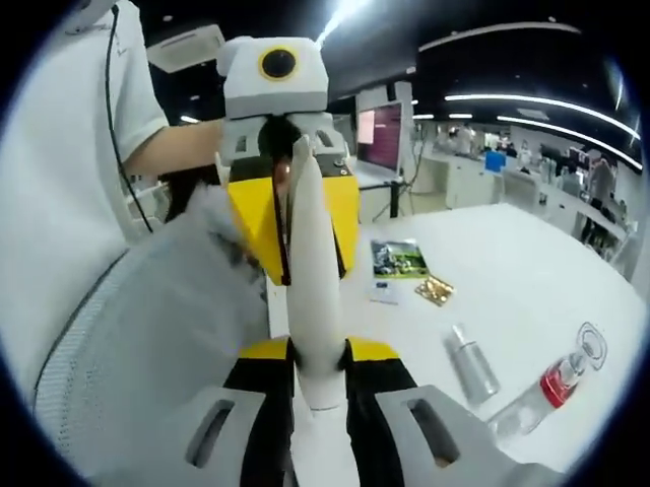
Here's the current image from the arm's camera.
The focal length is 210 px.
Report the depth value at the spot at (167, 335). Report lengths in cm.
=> 15.9
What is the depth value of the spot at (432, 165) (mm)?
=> 2981
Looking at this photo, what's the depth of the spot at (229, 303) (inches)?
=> 10.8
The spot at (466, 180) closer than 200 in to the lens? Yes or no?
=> yes
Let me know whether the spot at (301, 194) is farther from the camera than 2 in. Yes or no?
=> yes
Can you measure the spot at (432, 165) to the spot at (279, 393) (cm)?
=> 367.5
